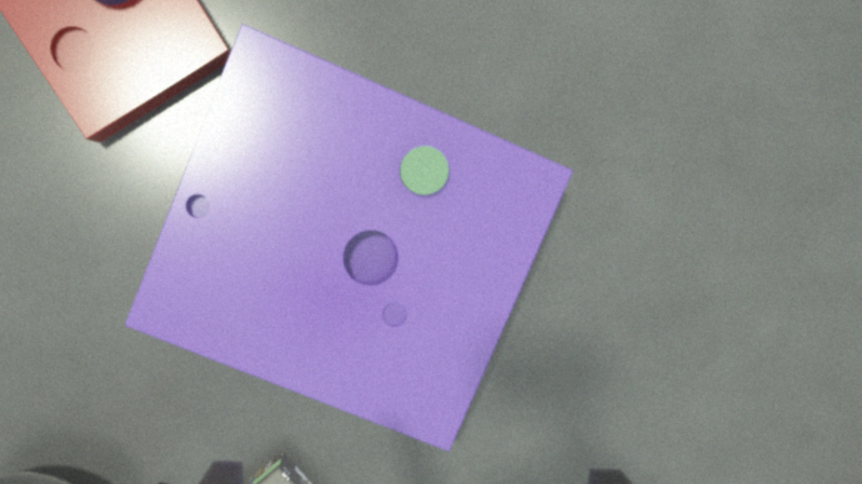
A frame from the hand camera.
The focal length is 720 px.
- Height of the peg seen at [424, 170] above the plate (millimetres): 8 millimeters
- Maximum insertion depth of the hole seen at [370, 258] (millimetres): 18 millimeters
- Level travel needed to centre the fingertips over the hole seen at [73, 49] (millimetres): 177 millimeters
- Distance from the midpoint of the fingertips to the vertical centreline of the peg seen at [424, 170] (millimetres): 70 millimeters
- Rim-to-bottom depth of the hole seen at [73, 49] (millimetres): 6 millimeters
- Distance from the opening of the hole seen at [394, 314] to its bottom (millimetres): 3 millimeters
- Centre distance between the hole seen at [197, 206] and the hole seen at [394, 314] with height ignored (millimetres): 96 millimeters
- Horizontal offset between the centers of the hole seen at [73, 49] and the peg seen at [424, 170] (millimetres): 164 millimeters
